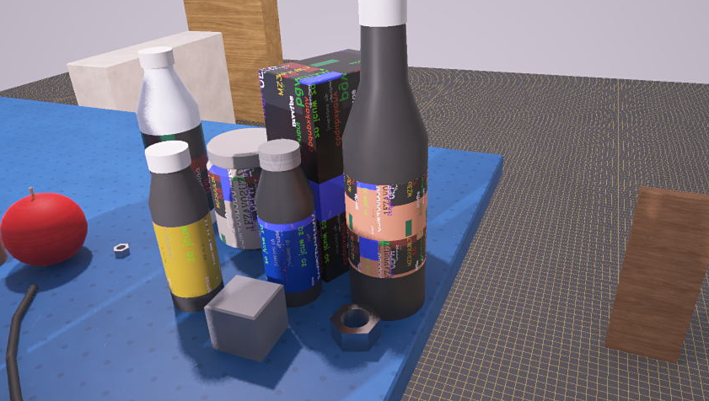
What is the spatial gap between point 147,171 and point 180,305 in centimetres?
31.3

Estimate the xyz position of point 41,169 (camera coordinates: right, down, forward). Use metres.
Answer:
(-0.415, -0.041, 0.699)

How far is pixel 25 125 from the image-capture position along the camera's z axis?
0.87 metres

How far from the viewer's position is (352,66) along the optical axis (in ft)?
1.33

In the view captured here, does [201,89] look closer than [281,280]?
No

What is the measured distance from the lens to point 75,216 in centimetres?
47.9

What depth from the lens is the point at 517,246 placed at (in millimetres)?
2109

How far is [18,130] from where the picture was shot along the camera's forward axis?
2.792ft

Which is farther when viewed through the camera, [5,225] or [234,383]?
[5,225]

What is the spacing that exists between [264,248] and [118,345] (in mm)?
128

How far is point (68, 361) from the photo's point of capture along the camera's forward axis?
37.8cm

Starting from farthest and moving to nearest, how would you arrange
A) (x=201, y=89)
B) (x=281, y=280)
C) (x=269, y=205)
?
(x=201, y=89) → (x=281, y=280) → (x=269, y=205)

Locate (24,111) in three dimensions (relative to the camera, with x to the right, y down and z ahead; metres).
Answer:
(-0.590, -0.159, 0.943)

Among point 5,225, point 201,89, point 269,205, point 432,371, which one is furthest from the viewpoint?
point 201,89

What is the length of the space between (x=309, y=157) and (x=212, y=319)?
137 mm

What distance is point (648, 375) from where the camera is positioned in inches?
58.76

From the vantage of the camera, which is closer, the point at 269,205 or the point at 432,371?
the point at 269,205

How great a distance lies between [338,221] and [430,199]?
0.17 m

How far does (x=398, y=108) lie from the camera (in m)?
0.34

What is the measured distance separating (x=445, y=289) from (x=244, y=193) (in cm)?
19.5

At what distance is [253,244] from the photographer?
0.49m

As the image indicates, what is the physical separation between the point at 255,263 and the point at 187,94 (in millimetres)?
170

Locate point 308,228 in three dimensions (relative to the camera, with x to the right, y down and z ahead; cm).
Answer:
(-3.4, 2.1, 39.8)
